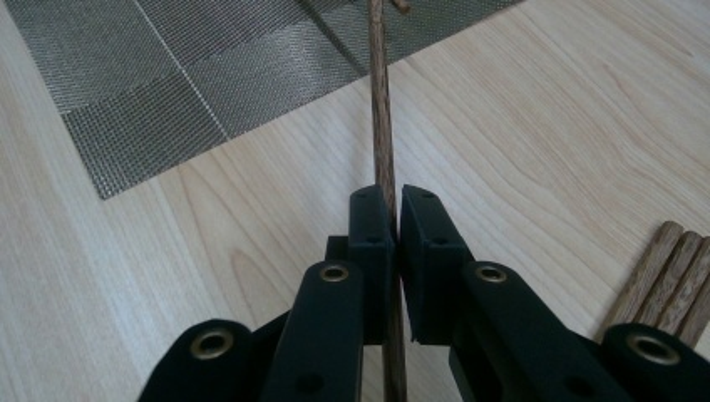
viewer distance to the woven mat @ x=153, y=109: 16.7 cm
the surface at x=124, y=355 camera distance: 12.3 cm
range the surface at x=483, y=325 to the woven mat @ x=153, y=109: 16.8 cm
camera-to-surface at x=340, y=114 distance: 17.6 cm
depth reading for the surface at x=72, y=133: 15.8 cm
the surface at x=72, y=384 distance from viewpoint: 11.8 cm
